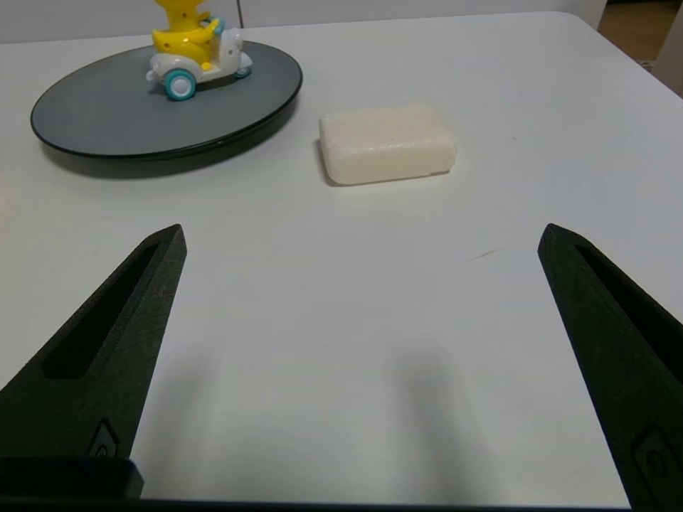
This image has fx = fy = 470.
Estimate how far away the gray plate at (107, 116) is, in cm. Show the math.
Physical size ≈ 22.7 cm
Edge pixels: (33, 107), (294, 96)
Apparent size = √((294 - 33)² + (107 - 96)²) = 261 px
Depth = focal length × physical size / apparent size = 470 × 22.7 / 261 = 40.9 cm
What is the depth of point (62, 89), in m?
0.43
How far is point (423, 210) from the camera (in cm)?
31.4
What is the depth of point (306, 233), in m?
0.30
